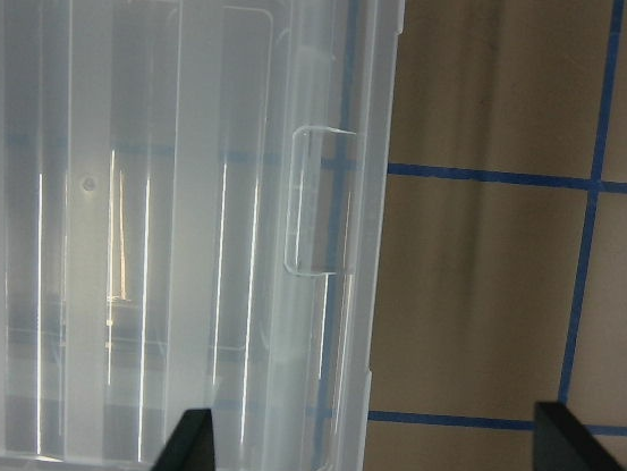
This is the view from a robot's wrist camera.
[request] Looking at this photo, what's the depth of the table near <500, 294> (m)?
[reply] 0.497 m
[request] Looking at this photo, what's the depth of the point at <432, 181> (m)?
[reply] 0.482 m
[request] Looking at this photo, what's the depth of the point at <443, 218> (m)?
[reply] 0.487 m
